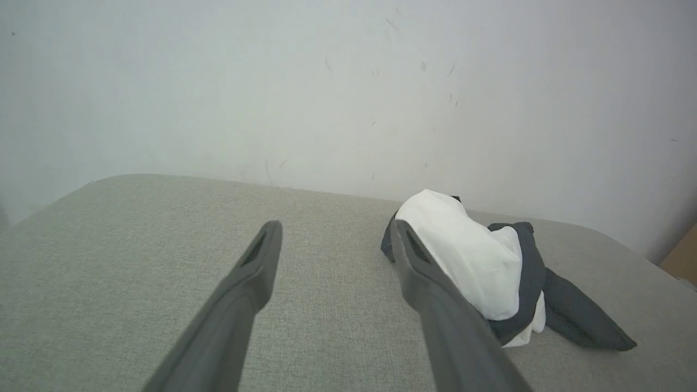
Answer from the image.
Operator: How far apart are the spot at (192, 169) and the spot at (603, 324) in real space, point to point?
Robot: 762 mm.
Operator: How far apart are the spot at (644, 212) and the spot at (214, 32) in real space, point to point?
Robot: 1270 mm.
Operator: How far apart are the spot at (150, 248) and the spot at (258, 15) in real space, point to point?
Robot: 459 mm.
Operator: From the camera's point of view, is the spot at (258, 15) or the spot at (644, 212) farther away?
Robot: The spot at (644, 212).
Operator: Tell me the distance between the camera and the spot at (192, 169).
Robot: 639 mm.
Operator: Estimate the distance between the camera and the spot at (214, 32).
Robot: 519 mm.
